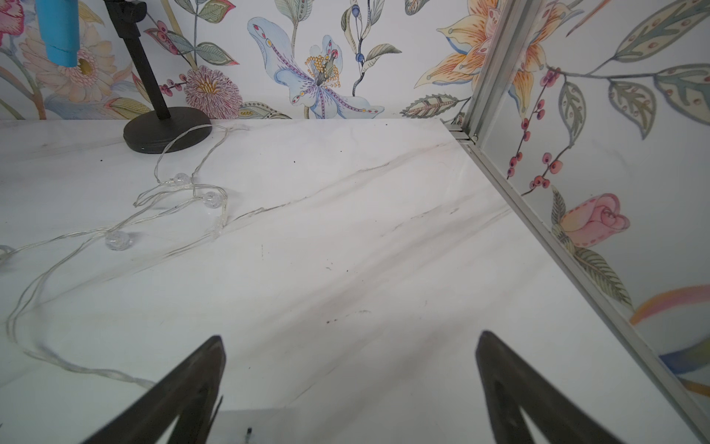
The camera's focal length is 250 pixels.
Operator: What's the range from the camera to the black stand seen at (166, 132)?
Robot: Roughly 33.8 centimeters from the viewpoint.
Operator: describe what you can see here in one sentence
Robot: a gripper's dark fingers reach over a white marble-look surface with a tangled clear wire and a round black base on it, in front of panels printed with colourful flowers and leaves.
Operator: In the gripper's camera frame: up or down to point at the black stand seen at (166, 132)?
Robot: Shift up.
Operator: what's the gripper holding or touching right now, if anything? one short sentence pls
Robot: the gripper doesn't seem to be holding anything.
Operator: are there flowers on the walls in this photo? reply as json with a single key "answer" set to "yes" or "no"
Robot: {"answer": "yes"}
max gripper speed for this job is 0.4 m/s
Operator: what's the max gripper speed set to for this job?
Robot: 0.4 m/s
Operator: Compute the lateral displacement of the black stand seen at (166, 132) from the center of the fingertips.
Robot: 24.9 centimeters left to line up with the black stand seen at (166, 132).
